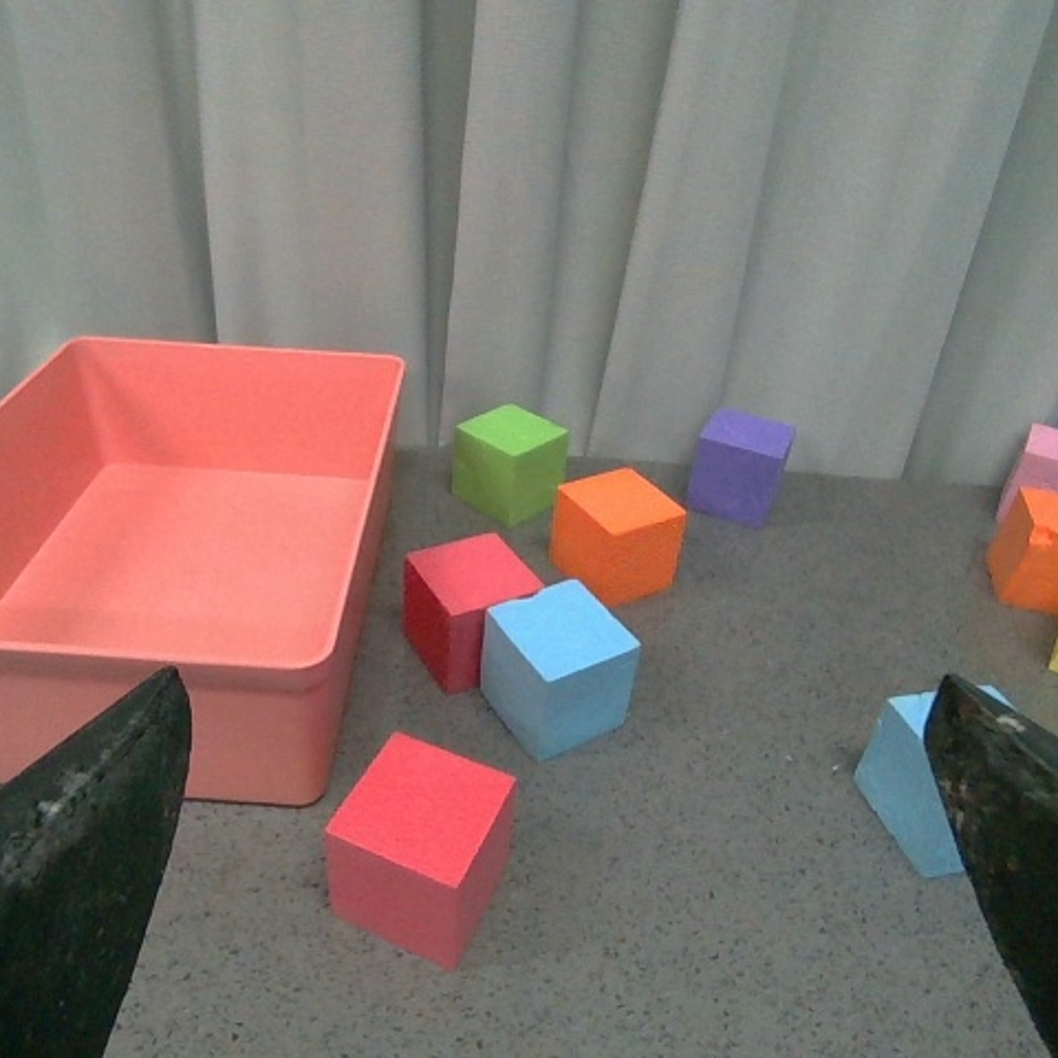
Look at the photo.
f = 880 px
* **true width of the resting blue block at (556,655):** 3 in
